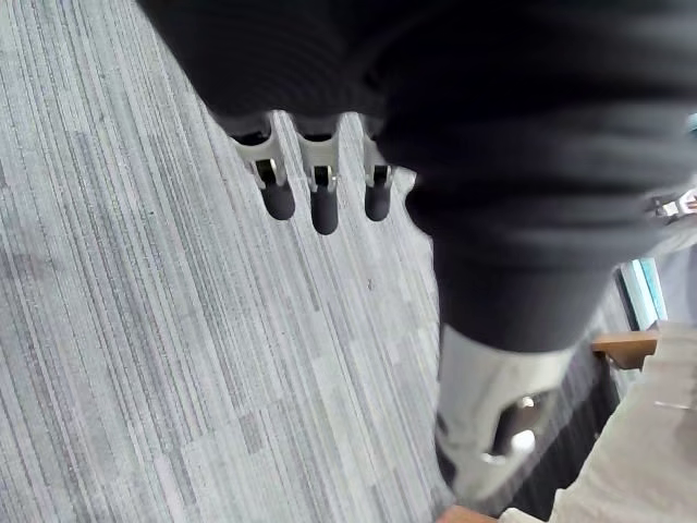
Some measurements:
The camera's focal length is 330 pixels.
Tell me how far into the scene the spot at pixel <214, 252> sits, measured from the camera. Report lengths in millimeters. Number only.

634

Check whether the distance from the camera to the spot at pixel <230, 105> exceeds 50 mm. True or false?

True.

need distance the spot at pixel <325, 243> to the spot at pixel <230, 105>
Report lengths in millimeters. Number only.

732

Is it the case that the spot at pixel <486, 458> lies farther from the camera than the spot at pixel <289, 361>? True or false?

False.

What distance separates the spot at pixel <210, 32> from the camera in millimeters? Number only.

62

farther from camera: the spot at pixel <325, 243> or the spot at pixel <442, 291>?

spot at pixel <325, 243>

